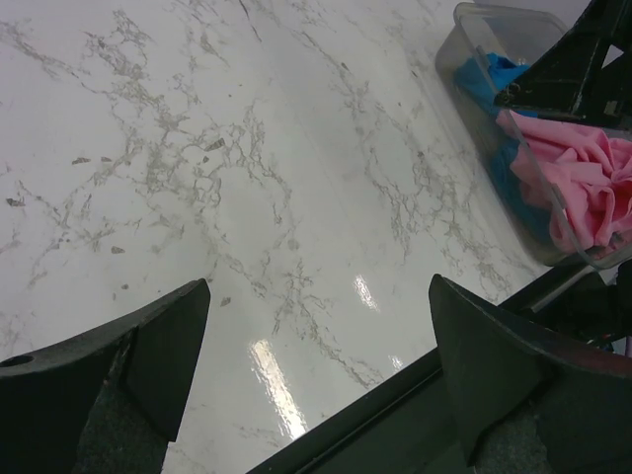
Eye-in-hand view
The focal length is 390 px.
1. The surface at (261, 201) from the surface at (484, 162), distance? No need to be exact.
374 millimetres.
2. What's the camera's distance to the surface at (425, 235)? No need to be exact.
492 millimetres.
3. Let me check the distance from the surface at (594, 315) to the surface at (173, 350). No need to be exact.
563 millimetres.
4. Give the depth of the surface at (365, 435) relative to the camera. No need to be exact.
369 millimetres.
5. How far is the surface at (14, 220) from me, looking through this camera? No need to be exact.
312 millimetres.
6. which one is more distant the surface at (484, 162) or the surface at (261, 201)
The surface at (484, 162).
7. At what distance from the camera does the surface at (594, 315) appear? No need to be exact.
501 millimetres.
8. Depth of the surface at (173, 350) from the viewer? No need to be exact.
114 millimetres.
